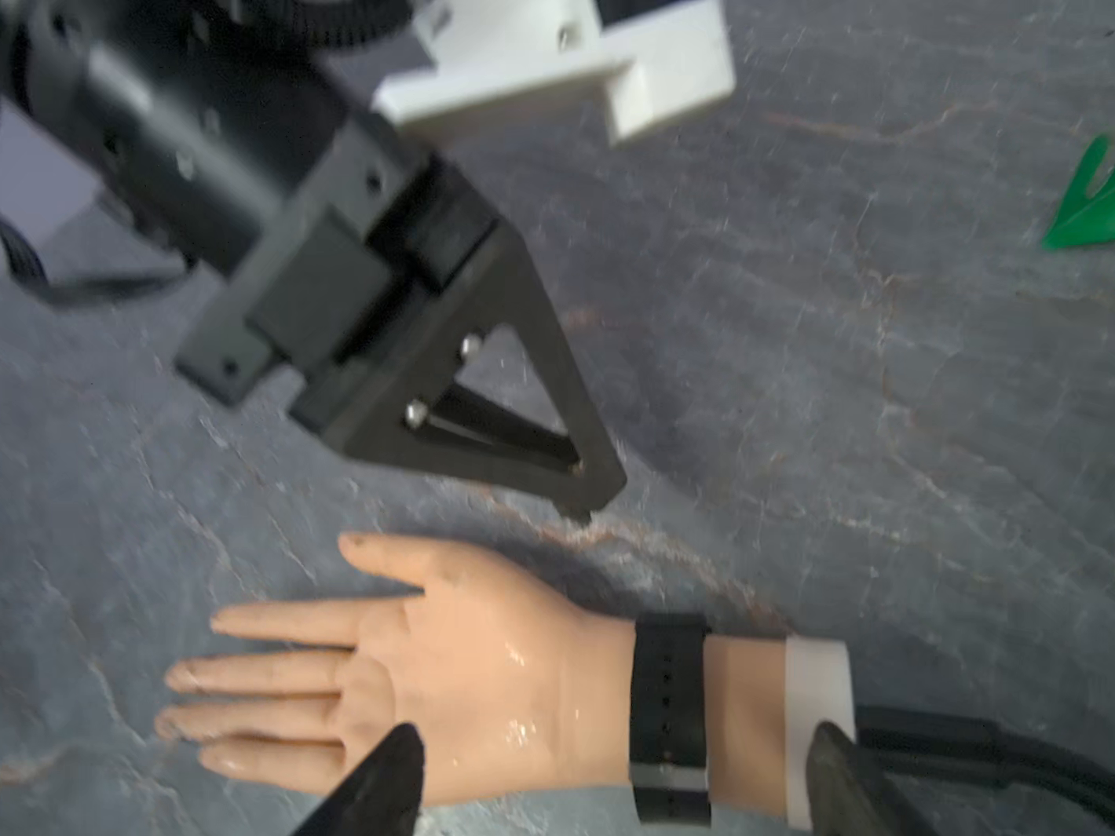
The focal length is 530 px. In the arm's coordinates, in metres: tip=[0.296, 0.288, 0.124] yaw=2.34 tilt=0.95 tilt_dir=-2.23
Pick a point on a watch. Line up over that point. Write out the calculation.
Watch: at (670, 770)
Spot straight below the gripper: (649, 758)
Offset right in the picture ≈ 0.005 m
Offset up in the picture ≈ -0.002 m
Picture right, in the arm's axes = (cos(yaw), sin(yaw)) = (cos(2.34), sin(2.34)) = (-0.696, 0.718)
Picture up, in the arm's axes = (-sin(yaw), cos(yaw)) = (-0.718, -0.696)
Move = offset right × picture right + offset up × picture up = 0.005 × (-0.696, 0.718) + (-0.002) × (-0.718, -0.696) = (-0.002, 0.005) m
Goal = tip + move = (0.296, 0.288) + (-0.002, 0.005) = (0.294, 0.293) m
Distance to move = √((-0.002)² + 0.005²) = 0.005 m
Lined up to begin with (within 0.02 m)? 0.005 < 0.02, so yes
